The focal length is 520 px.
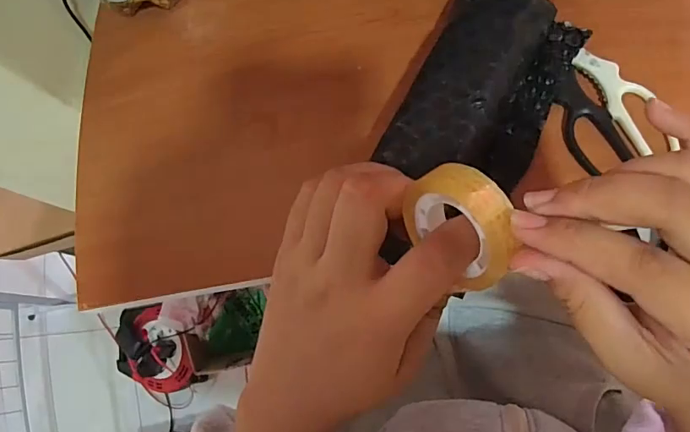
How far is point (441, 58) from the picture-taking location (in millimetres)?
319

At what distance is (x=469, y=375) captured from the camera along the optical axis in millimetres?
477

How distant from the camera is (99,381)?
3.674 feet

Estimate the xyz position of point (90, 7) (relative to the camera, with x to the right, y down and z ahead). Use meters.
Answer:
(-0.263, -0.210, 0.445)

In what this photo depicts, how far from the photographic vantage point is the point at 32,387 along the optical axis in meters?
1.167

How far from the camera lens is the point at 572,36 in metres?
0.330

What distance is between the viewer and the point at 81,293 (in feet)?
1.293

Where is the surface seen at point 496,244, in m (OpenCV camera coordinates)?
(0.052, 0.010, 0.174)

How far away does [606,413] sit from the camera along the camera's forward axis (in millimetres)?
378

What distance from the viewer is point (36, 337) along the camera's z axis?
3.952ft

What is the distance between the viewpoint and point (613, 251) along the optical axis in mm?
146
